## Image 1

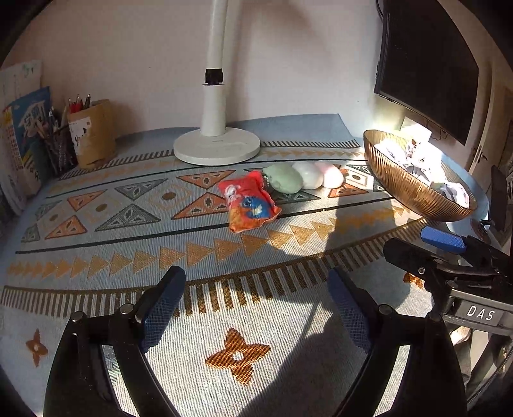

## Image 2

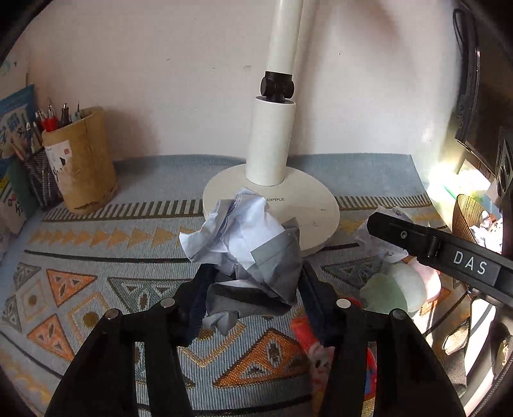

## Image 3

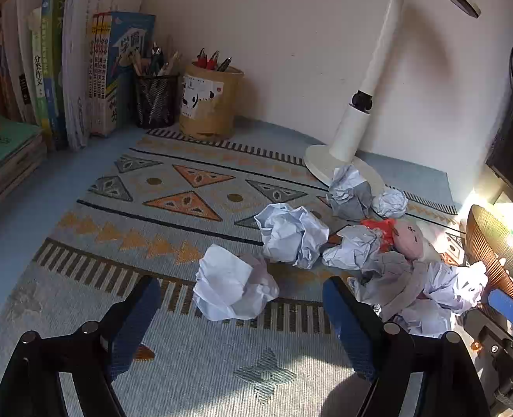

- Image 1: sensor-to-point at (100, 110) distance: 23 cm
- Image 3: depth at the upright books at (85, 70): 23 cm
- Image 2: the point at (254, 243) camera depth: 9 cm
